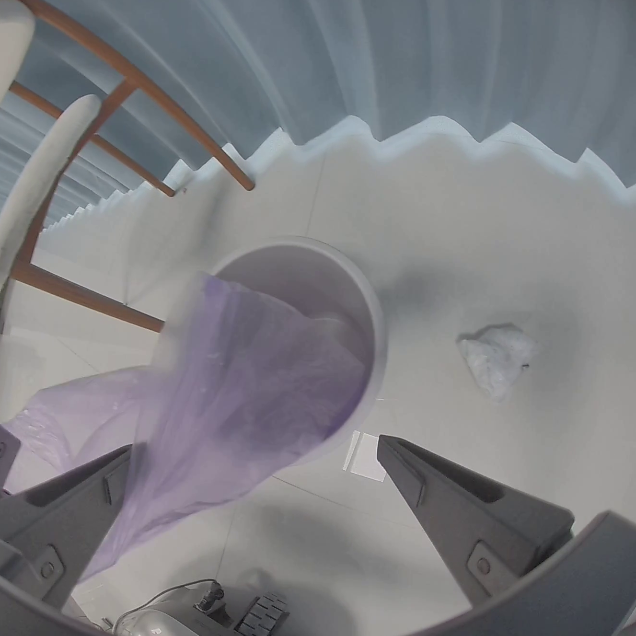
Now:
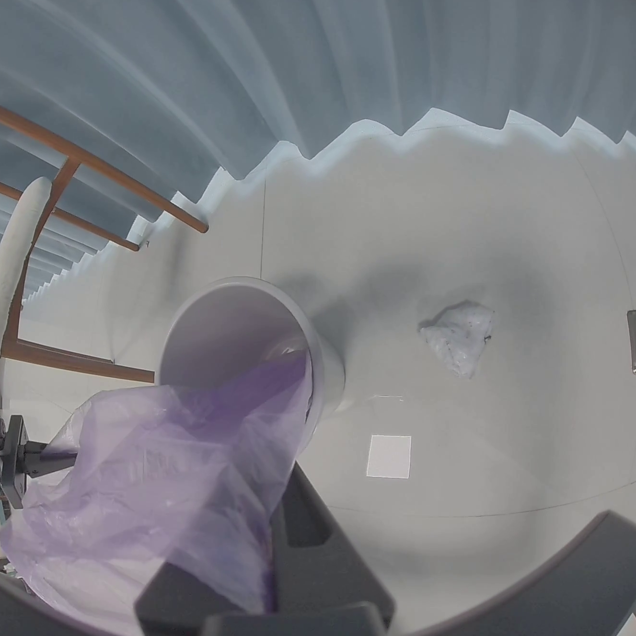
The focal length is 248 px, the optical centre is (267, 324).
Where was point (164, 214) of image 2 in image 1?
[211, 163]
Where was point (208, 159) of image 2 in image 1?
[269, 116]
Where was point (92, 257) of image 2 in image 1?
[122, 195]
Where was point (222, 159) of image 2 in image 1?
[286, 120]
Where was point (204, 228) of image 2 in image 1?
[251, 186]
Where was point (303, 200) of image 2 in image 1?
[363, 180]
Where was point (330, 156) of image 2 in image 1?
[400, 143]
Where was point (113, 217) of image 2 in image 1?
[154, 156]
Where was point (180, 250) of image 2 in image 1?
[219, 204]
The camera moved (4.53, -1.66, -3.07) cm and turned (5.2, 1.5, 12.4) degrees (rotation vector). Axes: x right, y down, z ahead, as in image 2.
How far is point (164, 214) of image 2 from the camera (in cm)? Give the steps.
Match in image 1: (211, 163)
Lens distortion: too large to triangulate
Depth by eye ≈ 78.1 cm
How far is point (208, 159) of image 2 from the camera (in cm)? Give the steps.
Match in image 1: (269, 116)
Lens distortion: too large to triangulate
Depth by eye ≈ 59.0 cm
